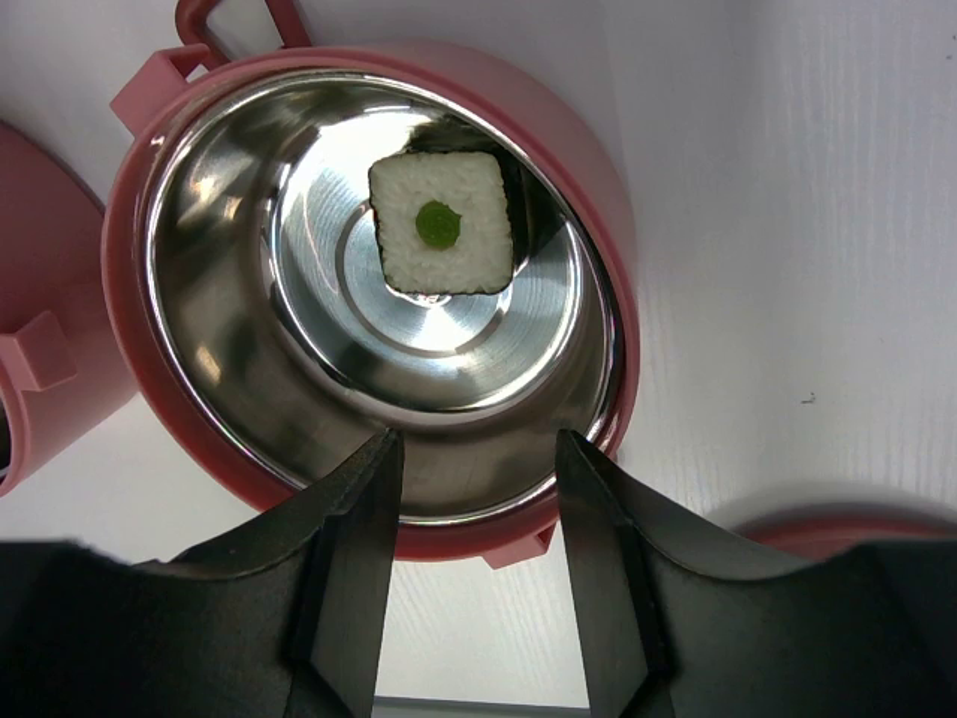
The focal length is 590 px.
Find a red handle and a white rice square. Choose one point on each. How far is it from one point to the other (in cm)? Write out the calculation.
Red handle: pixel (195, 30), depth ≈ 17.9 cm
White rice square: pixel (464, 180), depth ≈ 16.1 cm
Offset in the image plane ≈ 9.9 cm
Depth offset = 17.9 - 16.1 = 1.8 cm
Total distance = √(offset in the image plane² + depth offset²) = √(9.9² + 1.8²) = 10.1 cm
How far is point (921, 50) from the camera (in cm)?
14.7
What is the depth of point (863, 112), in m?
0.156
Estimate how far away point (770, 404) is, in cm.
20.3
